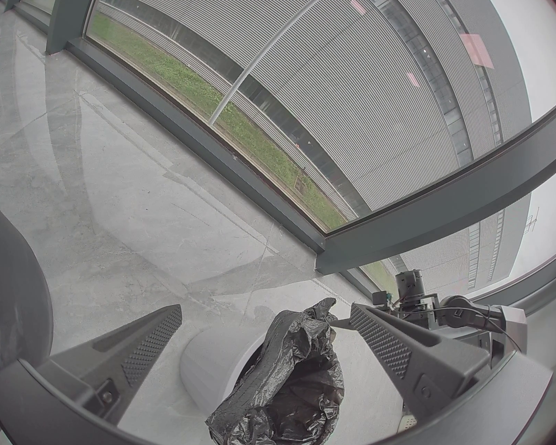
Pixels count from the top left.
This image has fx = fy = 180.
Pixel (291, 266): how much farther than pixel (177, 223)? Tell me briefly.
The gap is 23.7 cm.
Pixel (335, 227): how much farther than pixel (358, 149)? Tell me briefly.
The gap is 25.2 cm.
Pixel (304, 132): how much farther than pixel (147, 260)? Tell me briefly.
The gap is 19.3 cm.
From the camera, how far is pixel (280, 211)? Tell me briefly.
Pixel (280, 211) sits about 64.6 cm away.
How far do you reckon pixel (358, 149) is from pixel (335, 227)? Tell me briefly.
35.6 cm
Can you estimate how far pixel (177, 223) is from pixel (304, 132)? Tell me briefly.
Roughly 45.4 cm in a straight line.
